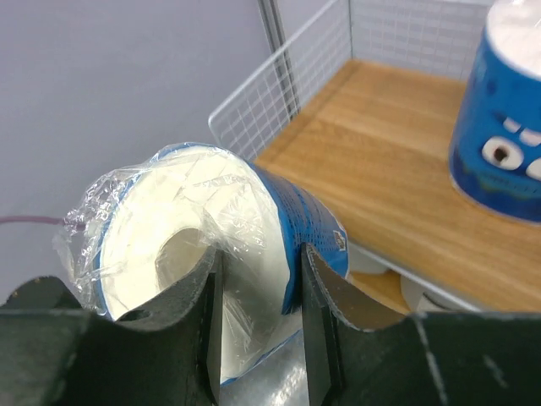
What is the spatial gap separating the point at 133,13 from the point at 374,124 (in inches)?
19.31

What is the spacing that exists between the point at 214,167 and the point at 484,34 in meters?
0.16

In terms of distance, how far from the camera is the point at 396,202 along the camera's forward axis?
24.1 cm

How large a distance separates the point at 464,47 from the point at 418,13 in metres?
0.05

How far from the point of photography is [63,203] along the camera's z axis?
61.8 centimetres

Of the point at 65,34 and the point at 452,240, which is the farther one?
the point at 65,34

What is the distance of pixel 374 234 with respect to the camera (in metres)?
0.23

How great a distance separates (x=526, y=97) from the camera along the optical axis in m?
0.15

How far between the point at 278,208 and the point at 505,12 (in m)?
0.16

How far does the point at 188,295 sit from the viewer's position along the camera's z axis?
8.8 centimetres

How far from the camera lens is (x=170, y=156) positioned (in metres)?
0.16

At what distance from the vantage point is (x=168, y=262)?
152 millimetres

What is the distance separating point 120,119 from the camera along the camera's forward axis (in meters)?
0.62

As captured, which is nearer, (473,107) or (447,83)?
(473,107)

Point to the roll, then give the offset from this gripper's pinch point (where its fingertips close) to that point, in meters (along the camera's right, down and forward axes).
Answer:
(195,245), offset (-0.032, -0.001, 0.003)

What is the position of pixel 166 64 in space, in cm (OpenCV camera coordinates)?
(-20.1, -27.1, 64.0)

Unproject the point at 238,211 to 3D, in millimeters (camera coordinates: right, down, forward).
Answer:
(-13, 3, 141)

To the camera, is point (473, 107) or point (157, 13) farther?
point (157, 13)
